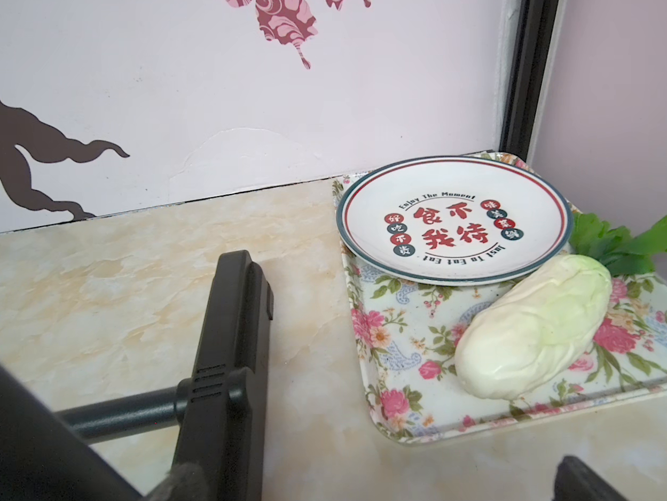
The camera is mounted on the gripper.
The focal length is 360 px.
What's the horizontal offset of the tray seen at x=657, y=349 from the tool tip in this view? right 18.7 centimeters
What's the horizontal offset of the plate seen at x=443, y=220 from the tool tip in this view? right 6.2 centimeters
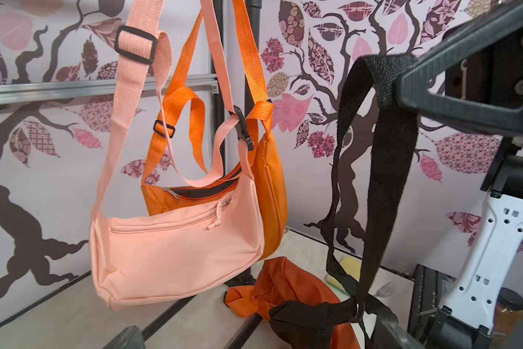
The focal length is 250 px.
What's the horizontal offset of the orange bag seen at x=163, y=199 from the tool tip in this view? left 15.8 centimeters
What's the horizontal offset of the peach bag seen at x=160, y=258 from the tool tip in this view? left 13.5 centimeters
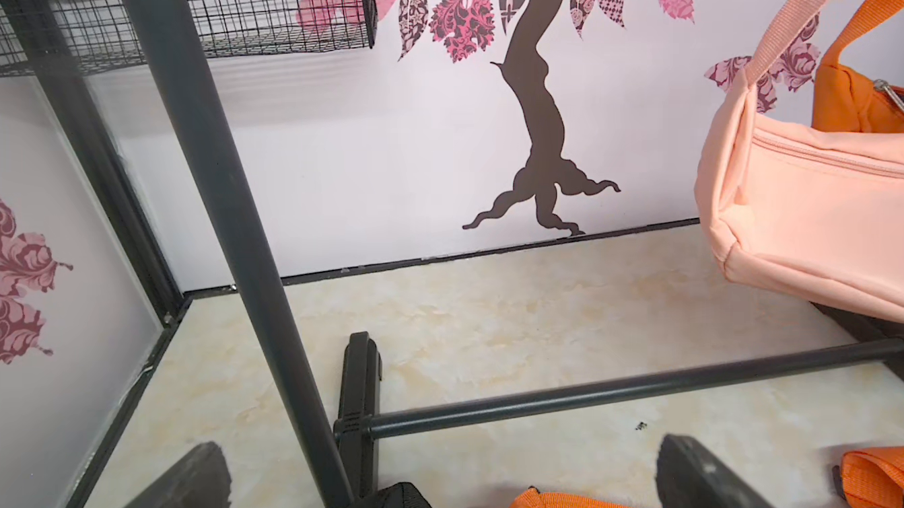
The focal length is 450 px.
What's the horizontal offset of the peach bag seen at x=873, y=224 from the tool tip in this view? right 25.7 centimeters
What's the horizontal offset of the orange bag seen at x=859, y=103 from the tool tip in this view? right 30.0 centimeters
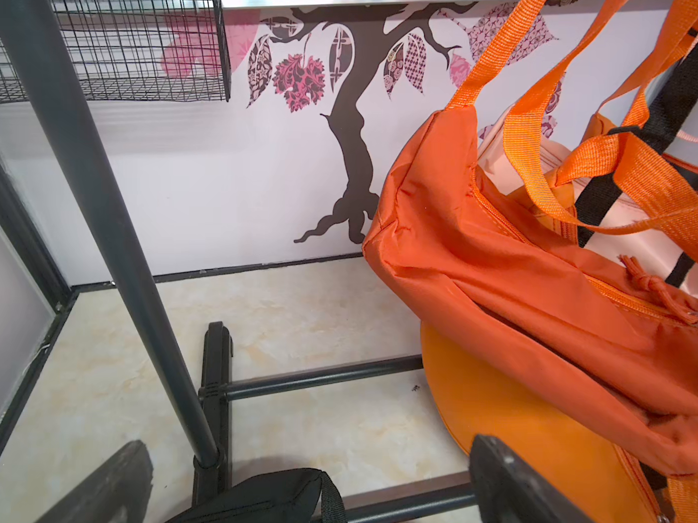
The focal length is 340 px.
What's the horizontal offset of the black strap seen at x=695, y=73 from the tool tip in this view? right 26.5 centimeters
